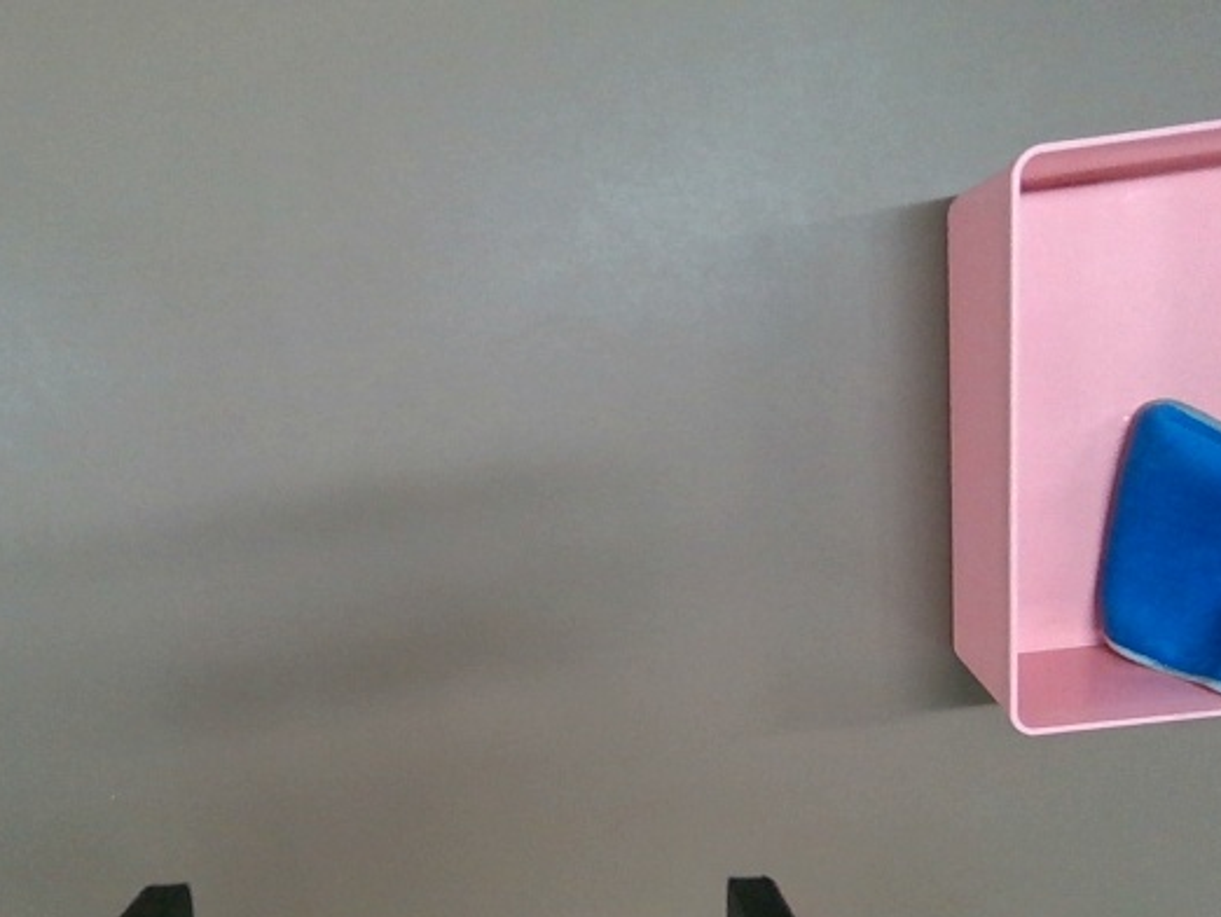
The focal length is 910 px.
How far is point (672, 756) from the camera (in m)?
0.645
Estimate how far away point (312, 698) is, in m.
0.643
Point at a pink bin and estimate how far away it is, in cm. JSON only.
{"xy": [988, 447], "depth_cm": 52.0}
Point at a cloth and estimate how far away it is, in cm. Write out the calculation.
Location: (1184, 553)
Opposite edges: (1182, 405), (1182, 677)
Span in pixels = 677 - 405 = 272 px
Actual span ≈ 16.9 cm
Depth = focal length · actual span / span in pixels = 910 · 16.9 / 272 = 56.5 cm
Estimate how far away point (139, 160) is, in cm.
55.7
